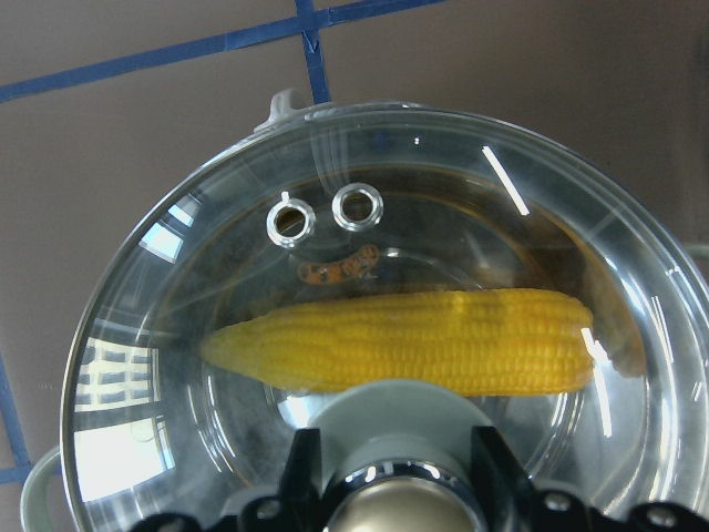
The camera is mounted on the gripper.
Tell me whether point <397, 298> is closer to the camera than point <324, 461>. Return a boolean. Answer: false
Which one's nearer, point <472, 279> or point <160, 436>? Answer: point <160, 436>
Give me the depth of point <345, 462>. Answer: approximately 5.6 inches
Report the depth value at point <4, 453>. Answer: approximately 13.1 inches
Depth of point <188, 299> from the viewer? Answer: approximately 8.3 inches
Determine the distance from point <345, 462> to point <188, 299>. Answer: approximately 4.1 inches
